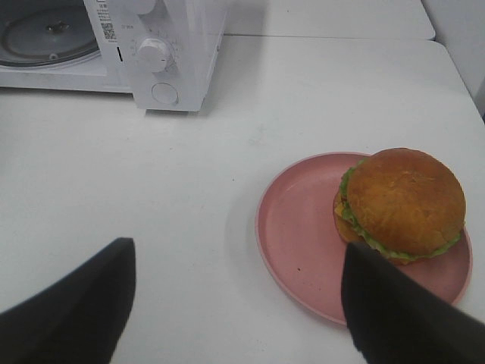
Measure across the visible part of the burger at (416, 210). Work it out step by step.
True size ≈ 10.5 cm
Endpoints: (341, 177), (460, 230)
Apparent size = √((460 - 341)² + (230 - 177)²) = 130 px
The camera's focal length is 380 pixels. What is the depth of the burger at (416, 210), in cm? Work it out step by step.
Distance = focal length × true size / apparent size = 380 × 10.5 / 130 = 30.7 cm
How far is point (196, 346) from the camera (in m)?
0.334
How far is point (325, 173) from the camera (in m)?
0.445
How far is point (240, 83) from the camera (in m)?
0.597
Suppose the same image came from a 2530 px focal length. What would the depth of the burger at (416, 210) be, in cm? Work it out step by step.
Distance = focal length × true size / apparent size = 2530 × 10.5 / 130 = 204.3 cm
